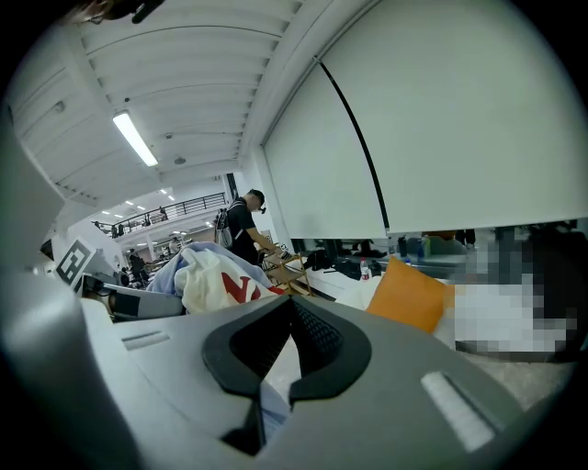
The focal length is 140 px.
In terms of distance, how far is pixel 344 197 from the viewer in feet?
3.98

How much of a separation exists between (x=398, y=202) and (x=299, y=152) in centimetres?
124.3

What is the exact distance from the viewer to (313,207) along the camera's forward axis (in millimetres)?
1653

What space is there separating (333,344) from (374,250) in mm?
1857

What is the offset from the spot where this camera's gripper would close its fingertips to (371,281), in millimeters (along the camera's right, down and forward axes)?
(555, 287, 769)

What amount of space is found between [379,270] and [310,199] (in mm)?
1094

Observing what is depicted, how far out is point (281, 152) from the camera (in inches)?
73.36

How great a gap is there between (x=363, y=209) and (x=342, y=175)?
35.9cm

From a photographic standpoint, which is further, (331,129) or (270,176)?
(270,176)

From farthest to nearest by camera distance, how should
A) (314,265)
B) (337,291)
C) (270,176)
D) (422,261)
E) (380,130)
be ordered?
(270,176) > (314,265) > (337,291) > (422,261) > (380,130)

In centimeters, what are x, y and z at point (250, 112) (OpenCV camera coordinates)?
(-66.6, -186.1, 168.8)

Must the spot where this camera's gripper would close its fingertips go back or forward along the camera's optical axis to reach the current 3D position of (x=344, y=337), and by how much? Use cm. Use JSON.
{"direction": "back", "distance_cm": 4.5}

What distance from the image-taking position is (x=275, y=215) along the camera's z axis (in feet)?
7.92

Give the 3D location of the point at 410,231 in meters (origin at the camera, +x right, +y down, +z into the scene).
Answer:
(0.814, -0.010, 0.805)

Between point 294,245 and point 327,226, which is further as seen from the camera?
point 294,245

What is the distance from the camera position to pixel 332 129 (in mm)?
1057

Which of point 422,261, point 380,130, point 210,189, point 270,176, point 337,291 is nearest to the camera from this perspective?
point 380,130

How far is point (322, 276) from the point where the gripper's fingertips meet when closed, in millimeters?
1581

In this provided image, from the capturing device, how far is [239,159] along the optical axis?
2.94 metres

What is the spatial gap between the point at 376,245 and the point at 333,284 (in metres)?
0.75

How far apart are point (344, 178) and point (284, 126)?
1.20 m

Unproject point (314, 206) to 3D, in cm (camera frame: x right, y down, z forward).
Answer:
(25.0, -32.4, 162.5)

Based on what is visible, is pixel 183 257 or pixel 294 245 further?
pixel 294 245

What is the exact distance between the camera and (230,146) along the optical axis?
2442 millimetres

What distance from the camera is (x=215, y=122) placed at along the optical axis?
5.427ft

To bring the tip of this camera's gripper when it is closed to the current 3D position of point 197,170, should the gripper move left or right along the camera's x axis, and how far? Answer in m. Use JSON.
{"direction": "left", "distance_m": 2.235}

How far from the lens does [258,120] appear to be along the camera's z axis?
5.473 ft
